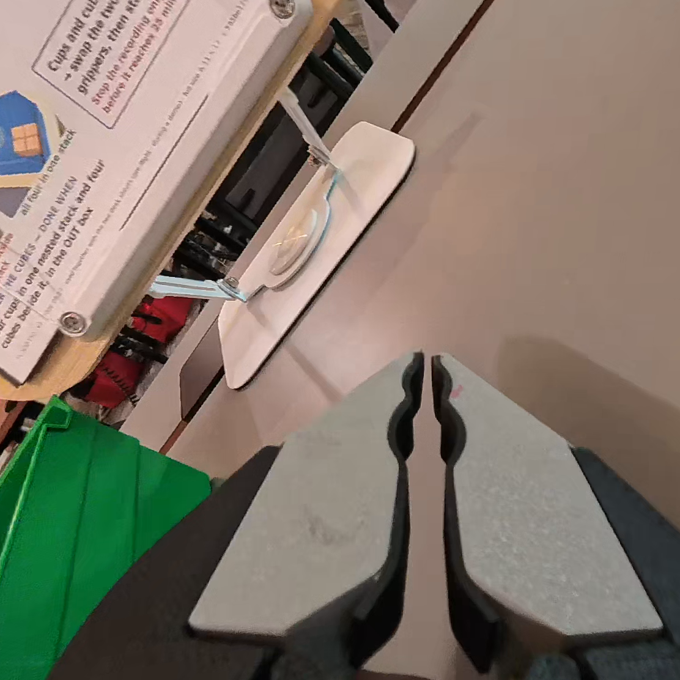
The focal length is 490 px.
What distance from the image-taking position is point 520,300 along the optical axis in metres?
0.197

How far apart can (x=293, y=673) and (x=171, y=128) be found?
28.0cm

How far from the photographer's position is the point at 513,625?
5.9 cm

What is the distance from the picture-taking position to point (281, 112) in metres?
1.413

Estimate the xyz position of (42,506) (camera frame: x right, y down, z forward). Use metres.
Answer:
(-0.126, 0.075, 0.236)

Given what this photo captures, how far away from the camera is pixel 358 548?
0.072m

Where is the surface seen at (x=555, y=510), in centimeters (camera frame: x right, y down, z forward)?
(3.6, 2.8, 7.4)

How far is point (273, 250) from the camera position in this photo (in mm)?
449

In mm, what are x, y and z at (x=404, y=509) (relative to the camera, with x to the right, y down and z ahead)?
(11, 28, 78)

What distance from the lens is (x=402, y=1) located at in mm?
2101

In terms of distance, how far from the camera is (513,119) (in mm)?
272

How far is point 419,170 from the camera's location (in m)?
0.334

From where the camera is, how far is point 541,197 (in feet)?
0.720
